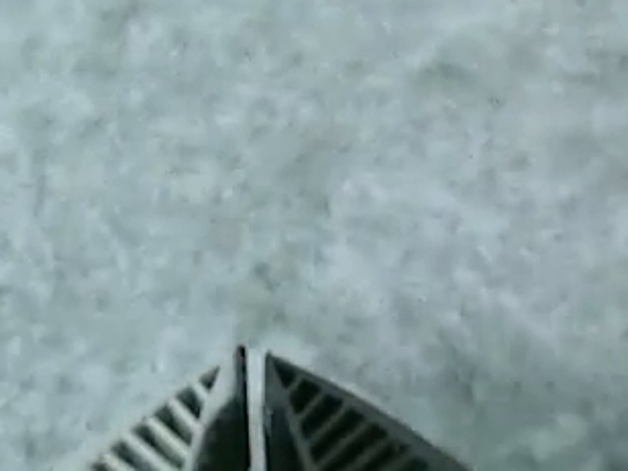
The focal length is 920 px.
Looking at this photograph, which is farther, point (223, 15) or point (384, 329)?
point (223, 15)

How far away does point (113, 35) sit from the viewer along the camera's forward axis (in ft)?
0.710

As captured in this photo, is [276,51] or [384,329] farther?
[276,51]

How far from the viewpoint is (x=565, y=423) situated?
156mm

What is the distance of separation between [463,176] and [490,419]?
0.048 metres

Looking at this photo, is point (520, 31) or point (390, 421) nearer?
point (390, 421)

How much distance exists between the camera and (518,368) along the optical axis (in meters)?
0.162

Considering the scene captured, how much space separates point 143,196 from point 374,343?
0.199 feet

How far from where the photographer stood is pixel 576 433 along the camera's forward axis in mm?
155

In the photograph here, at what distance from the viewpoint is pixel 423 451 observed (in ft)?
0.336

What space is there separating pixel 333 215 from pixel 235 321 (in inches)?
1.12

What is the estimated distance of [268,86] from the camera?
0.656 feet

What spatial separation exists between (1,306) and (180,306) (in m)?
0.039

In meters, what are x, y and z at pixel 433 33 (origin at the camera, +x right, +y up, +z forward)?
(0.025, 0.043, 0.195)

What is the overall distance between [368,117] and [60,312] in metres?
0.075

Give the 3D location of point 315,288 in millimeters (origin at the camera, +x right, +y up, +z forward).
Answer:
(0, -10, 178)

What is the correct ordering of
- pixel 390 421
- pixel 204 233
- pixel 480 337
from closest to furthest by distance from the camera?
pixel 390 421 → pixel 480 337 → pixel 204 233

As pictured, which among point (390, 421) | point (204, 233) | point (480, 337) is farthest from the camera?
point (204, 233)

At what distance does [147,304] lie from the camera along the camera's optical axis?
18.5 cm

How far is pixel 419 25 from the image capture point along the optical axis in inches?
7.76

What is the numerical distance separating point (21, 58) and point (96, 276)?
0.208 ft

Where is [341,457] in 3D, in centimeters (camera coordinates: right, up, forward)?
(0.3, -2.5, 10.5)

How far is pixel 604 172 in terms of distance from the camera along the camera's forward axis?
0.568 feet
